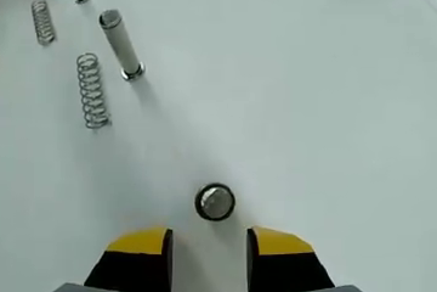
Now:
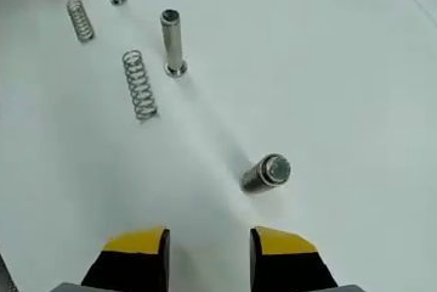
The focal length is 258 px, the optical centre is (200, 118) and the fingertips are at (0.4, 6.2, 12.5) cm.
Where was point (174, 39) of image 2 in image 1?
[121, 42]
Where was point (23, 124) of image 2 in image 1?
out of view
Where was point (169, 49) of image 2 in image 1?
[119, 52]
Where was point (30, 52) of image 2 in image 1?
[0, 55]
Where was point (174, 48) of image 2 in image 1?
[124, 51]
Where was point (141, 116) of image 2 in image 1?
[92, 124]
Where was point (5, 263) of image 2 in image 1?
out of view
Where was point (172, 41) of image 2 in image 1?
[120, 45]
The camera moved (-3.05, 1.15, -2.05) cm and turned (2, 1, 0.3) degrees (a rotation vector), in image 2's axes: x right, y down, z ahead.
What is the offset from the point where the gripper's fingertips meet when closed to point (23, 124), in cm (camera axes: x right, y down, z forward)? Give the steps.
Match in image 1: out of view, so can't triangulate
Depth ~ 17.3 cm
Right of the camera ~ -14.2 cm
Down from the camera ~ 0.5 cm
Offset = (right, down, depth) - fingertips = (-14.2, 0.5, 17.3) - (0.4, 6.2, 12.5) = (-14.6, -5.7, 4.8) cm
If I closed now, would that point be between the fingertips? no
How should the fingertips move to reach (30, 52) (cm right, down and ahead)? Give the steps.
Match in image 1: (0, 55)
Lens distortion: too large to triangulate
Depth ~ 19.9 cm
Right of the camera ~ -15.9 cm
Down from the camera ~ -6.1 cm
Offset = (right, down, depth) - fingertips = (-15.9, -6.1, 19.9) - (0.4, 6.2, 12.5) = (-16.3, -12.3, 7.4) cm
If I closed now, would that point be between the fingertips? no
